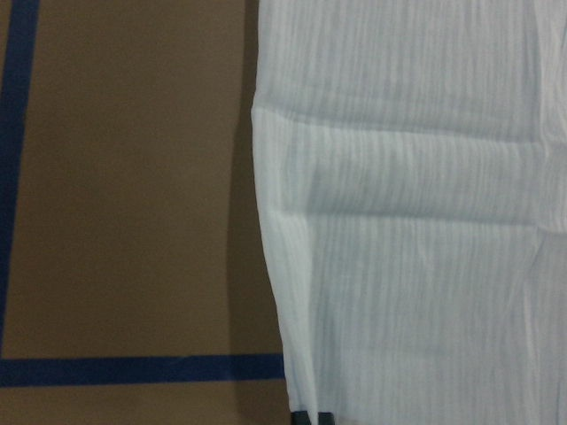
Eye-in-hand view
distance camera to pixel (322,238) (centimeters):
18
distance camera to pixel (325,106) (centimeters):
18
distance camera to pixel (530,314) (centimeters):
20
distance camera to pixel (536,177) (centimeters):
20
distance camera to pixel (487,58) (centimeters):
21
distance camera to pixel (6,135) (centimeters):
16
